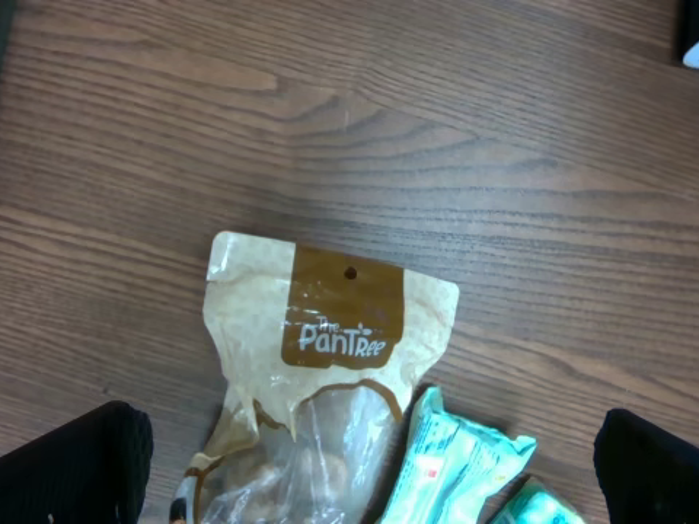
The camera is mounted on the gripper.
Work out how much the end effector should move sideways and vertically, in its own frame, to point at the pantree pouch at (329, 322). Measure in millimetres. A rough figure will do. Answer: Move 20 millimeters left and 68 millimeters down.
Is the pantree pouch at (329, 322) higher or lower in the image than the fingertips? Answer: The pantree pouch at (329, 322) is higher in the image.
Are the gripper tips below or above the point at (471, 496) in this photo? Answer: The gripper tips appear above the point at (471, 496) in the photo.
